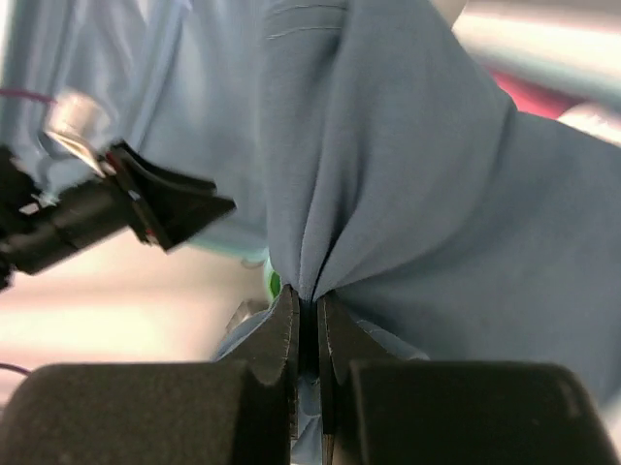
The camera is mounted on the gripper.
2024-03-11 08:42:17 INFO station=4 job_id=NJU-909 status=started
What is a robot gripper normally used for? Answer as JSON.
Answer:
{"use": "grasping and holding objects"}
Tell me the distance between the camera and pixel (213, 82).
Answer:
Its depth is about 50.6 cm.
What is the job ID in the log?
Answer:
NJU-909
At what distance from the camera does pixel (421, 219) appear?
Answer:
It's roughly 15.1 cm from the lens.
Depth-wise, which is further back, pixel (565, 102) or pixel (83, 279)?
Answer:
Pixel (83, 279), by depth.
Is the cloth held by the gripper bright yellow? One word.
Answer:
No
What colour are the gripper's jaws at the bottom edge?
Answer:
Black or very dark
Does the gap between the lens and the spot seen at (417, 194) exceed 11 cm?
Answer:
Yes
